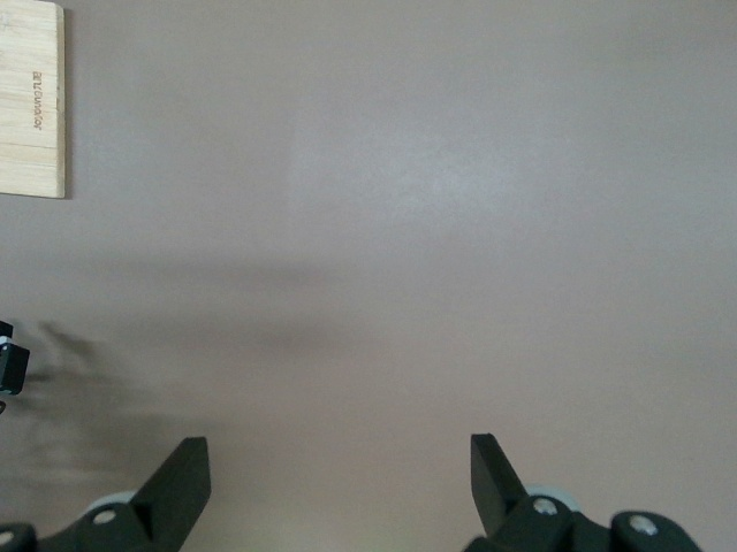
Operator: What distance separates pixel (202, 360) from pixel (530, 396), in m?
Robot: 0.482 m.
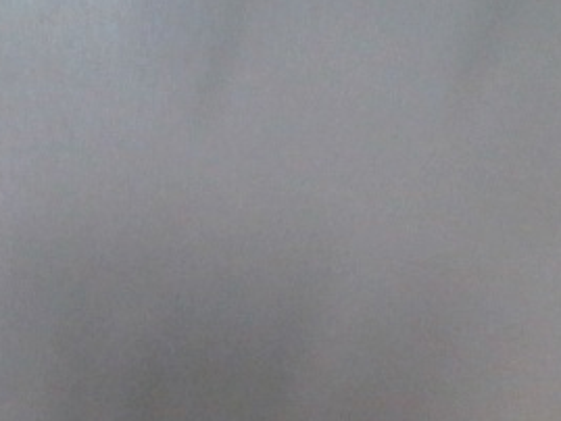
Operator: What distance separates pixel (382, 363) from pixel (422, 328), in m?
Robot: 0.024 m.
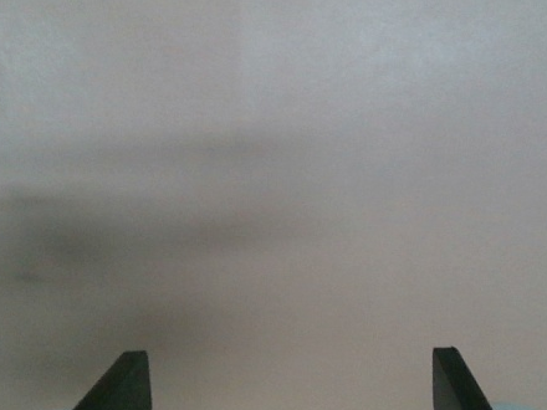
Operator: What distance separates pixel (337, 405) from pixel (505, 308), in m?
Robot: 0.252 m.
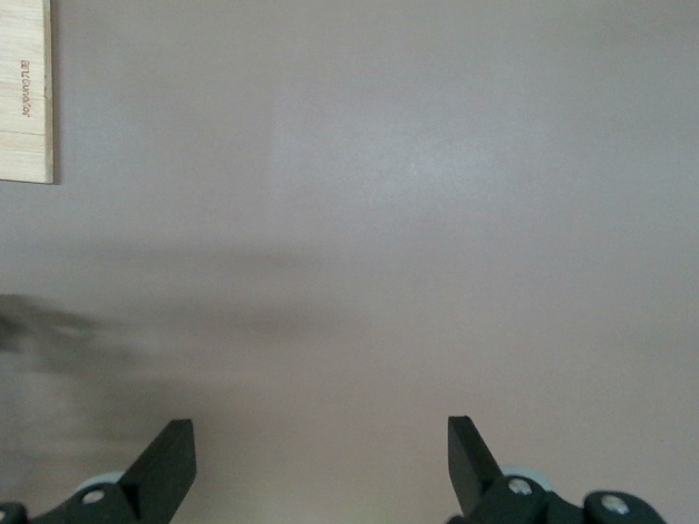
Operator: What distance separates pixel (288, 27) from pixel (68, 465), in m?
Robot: 0.728 m.
